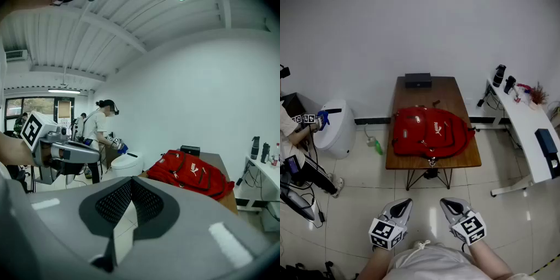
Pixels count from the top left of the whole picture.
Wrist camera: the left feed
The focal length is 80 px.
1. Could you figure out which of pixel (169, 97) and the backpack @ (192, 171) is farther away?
Pixel (169, 97).
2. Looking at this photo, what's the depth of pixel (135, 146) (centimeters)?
173.8 centimeters.
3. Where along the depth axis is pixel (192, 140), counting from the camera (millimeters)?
1049 millimeters.
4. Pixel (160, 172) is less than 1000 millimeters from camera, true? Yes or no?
Yes.
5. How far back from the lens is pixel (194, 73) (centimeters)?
85.1 centimeters.
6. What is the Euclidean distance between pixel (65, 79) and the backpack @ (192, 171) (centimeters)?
371.8 centimeters.
